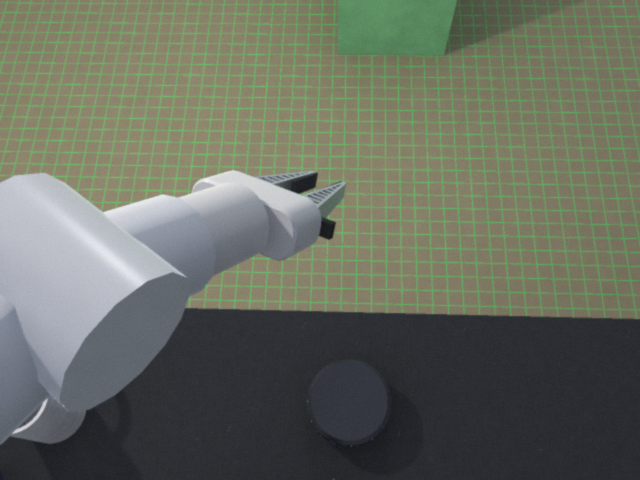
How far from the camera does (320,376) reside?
25.32 inches

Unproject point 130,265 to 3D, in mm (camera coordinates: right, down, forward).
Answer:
(-77, 10, 256)

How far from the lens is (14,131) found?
180.5 cm

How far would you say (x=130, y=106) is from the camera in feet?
5.993

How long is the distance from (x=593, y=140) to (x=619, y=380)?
1.235m

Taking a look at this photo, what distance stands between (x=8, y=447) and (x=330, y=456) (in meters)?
0.336

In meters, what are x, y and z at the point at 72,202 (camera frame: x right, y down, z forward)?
(-0.108, -0.016, 0.276)

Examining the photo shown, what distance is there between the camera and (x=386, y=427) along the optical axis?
656mm

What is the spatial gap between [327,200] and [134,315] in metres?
0.194

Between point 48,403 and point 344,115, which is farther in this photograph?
point 344,115

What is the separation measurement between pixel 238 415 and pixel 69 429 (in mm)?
172

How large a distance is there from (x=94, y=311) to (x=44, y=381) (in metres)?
0.038

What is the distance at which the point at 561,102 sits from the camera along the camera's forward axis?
179.2 centimetres

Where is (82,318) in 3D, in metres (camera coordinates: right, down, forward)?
(-0.090, 0.030, 0.240)

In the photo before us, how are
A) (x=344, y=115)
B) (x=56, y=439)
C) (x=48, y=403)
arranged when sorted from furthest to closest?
(x=344, y=115)
(x=56, y=439)
(x=48, y=403)

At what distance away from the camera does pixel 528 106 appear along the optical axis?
1.790 m

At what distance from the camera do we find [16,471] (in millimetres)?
649

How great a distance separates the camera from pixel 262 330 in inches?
27.52

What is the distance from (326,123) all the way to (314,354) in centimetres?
119.0

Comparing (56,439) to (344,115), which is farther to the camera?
(344,115)

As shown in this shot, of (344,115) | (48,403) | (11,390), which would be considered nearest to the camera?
(11,390)

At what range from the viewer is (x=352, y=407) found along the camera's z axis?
0.631 metres
